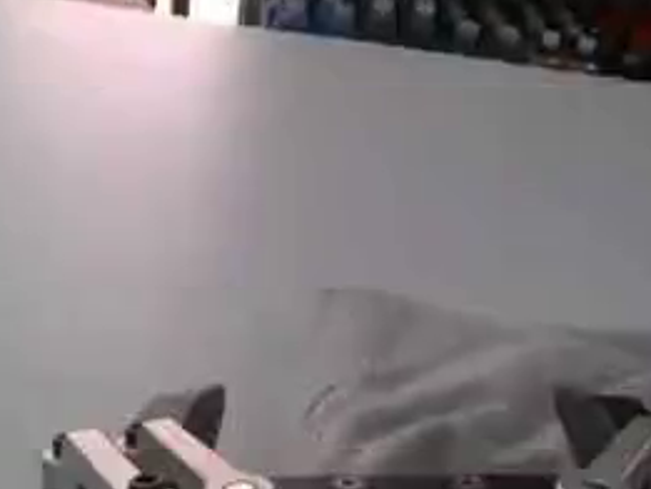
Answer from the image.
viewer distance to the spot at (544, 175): 462 mm
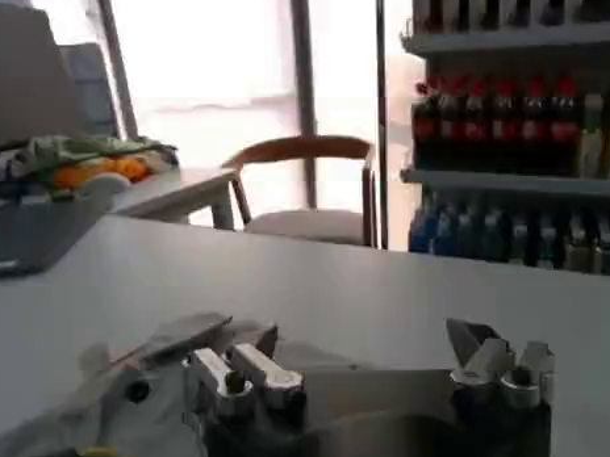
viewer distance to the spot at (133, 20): 2450 mm
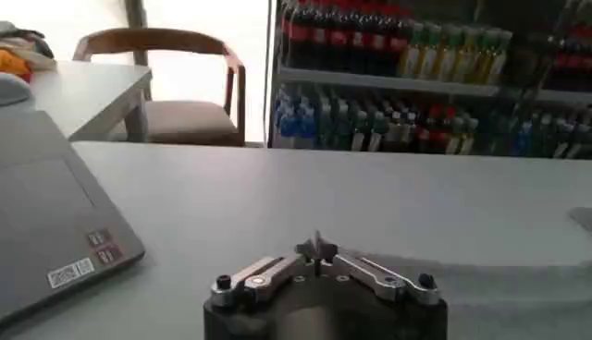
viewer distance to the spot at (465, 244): 304 mm
